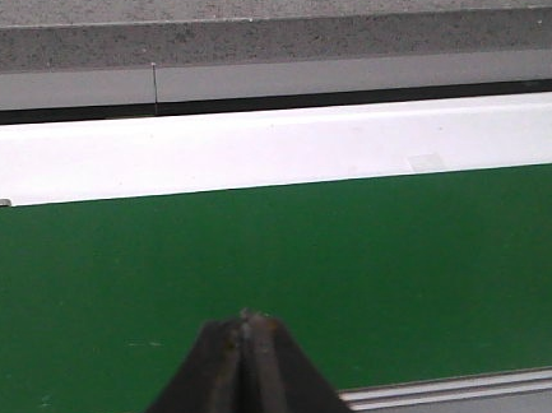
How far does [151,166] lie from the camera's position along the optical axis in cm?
51.1

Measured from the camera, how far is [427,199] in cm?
41.2

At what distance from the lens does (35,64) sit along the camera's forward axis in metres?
0.497

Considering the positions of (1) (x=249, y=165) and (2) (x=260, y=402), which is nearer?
(2) (x=260, y=402)

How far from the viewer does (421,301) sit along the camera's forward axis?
35.5 cm

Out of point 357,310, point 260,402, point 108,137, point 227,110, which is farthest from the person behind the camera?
point 227,110

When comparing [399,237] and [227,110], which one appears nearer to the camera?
[399,237]

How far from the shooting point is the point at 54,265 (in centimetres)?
35.4

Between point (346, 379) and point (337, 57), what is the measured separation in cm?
31.7

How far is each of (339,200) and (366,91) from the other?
21.5cm

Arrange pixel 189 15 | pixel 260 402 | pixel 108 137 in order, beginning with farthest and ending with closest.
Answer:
pixel 108 137 → pixel 189 15 → pixel 260 402

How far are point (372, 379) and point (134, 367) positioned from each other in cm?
12.1

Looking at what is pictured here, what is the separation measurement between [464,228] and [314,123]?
0.683 ft

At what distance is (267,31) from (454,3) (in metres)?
0.160

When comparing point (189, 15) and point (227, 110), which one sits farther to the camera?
point (227, 110)

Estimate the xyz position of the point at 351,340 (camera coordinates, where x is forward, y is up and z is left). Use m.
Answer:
(0.333, -0.071, -0.040)

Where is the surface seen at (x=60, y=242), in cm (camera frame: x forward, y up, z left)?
(36.6, -2.2, 12.8)

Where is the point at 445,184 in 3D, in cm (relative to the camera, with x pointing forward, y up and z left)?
(42.4, 1.5, -11.2)

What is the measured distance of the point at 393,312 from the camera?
34.8 centimetres

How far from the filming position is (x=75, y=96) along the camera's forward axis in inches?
20.96

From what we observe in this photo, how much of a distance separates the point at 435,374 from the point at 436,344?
18 mm

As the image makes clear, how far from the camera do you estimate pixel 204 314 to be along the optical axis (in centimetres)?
34.0

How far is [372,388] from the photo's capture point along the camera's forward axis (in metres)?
0.315
